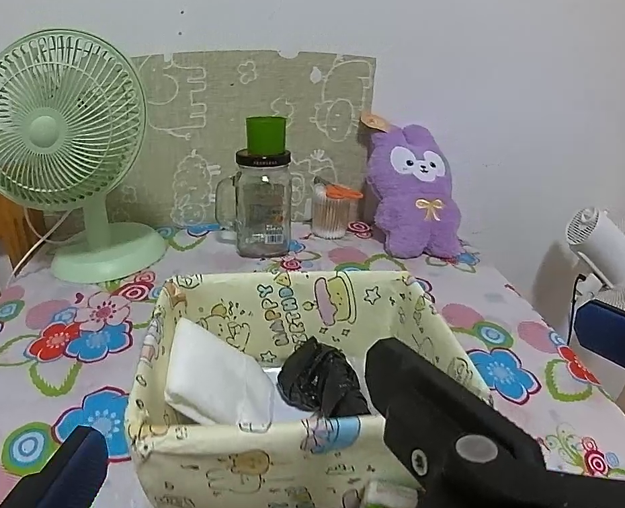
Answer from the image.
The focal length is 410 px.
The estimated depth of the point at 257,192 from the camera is 523 mm.
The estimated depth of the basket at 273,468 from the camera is 184 mm.
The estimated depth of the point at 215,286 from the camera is 301 mm.
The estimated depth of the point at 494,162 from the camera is 716 mm.
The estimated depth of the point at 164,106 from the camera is 582 mm.
